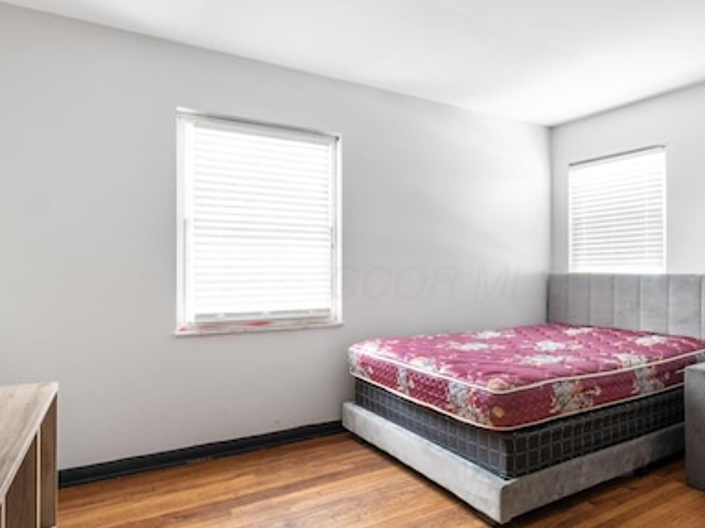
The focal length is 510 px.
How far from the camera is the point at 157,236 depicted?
10.8 feet

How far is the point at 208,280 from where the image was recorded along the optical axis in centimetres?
343

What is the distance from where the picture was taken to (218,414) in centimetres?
338

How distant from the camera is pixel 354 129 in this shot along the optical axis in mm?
3827

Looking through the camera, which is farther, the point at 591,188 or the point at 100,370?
the point at 591,188

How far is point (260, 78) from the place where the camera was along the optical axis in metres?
3.55

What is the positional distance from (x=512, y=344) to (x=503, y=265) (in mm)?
1190

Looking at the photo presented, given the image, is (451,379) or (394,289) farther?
(394,289)

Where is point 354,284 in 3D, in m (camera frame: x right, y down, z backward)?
(0.04, 0.15, -3.79)

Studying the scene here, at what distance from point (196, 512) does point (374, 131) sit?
2.70 meters

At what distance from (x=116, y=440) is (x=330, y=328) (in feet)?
4.59

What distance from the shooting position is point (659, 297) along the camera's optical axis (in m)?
3.53

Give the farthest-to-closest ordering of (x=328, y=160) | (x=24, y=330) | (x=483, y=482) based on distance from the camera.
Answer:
(x=328, y=160) > (x=24, y=330) > (x=483, y=482)

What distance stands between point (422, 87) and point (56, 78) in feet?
7.35

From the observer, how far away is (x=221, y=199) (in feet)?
11.4

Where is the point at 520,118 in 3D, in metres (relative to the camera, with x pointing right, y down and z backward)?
(1.55, -1.33, -4.50)

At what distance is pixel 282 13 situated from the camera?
289 centimetres

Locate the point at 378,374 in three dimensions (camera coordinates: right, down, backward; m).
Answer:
(0.18, 0.69, -3.20)

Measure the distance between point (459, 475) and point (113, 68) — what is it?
2926 millimetres

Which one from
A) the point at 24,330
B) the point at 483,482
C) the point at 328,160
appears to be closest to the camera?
the point at 483,482

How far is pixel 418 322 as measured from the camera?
403 centimetres

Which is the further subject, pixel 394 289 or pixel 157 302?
pixel 394 289

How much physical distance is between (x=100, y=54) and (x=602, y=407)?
11.1 feet
